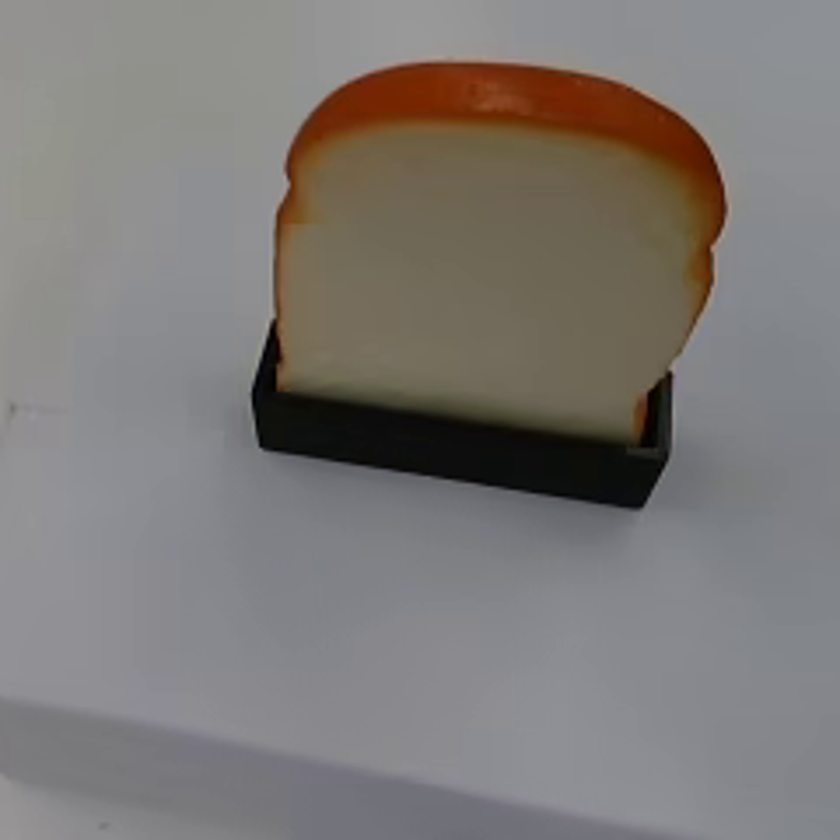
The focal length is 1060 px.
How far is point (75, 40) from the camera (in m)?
0.60
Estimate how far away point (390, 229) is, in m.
0.26
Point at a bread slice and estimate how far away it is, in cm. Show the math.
Position in the image: (498, 229)
Edges: (282, 211), (712, 274)
Size in pixels = sqrt((712 - 282)**2 + (274 - 211)**2) = 435 px
True size ~ 10.5 cm
Depth = focal length * true size / size in pixels = 1060 * 10.5 / 435 = 25.6 cm
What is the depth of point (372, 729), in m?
0.30
